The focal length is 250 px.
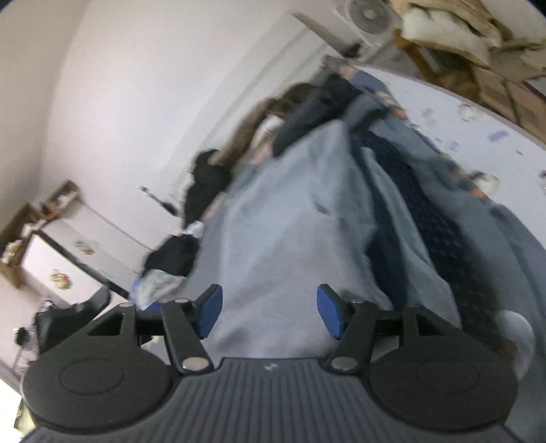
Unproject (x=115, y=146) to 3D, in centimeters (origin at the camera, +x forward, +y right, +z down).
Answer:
(193.4, -141.7, -76.0)

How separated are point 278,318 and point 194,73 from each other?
6.004ft

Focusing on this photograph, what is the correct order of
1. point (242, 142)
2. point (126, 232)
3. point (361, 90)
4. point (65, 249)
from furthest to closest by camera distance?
1. point (126, 232)
2. point (65, 249)
3. point (242, 142)
4. point (361, 90)

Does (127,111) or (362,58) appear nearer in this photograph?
(362,58)

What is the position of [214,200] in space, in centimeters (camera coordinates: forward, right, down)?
(163.2, -36.1, -18.9)

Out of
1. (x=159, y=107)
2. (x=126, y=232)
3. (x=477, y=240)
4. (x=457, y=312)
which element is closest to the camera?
(x=457, y=312)

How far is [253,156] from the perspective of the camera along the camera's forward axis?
144.5cm

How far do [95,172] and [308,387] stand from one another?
2841 mm

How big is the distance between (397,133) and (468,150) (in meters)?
0.156

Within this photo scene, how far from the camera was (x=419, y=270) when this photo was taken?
0.173 metres

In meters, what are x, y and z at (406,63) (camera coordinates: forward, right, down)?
(1.020, 0.742, -0.904)

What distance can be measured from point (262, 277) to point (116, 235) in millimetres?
2928

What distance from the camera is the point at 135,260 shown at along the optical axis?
2595mm

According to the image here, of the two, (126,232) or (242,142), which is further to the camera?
(126,232)

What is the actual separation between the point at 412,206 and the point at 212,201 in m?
1.496

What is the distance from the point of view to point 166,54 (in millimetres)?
1400

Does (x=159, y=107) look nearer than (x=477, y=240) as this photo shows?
No

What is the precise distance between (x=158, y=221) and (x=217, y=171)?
130.1 centimetres

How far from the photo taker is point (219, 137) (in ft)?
5.699

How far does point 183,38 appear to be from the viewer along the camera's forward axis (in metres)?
1.322

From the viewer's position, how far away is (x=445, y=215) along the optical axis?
0.747ft

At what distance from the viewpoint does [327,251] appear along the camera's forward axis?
0.182 m

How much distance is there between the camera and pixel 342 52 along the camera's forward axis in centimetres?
128.2
